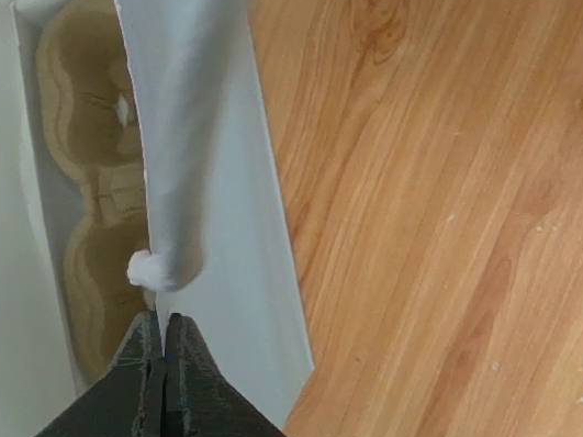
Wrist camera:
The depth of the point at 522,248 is 36.6 cm.
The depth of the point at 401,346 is 37.1 cm.
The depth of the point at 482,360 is 36.5 cm.
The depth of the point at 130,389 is 9.7 cm.
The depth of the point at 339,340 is 37.5 cm.
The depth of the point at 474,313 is 36.7 cm.
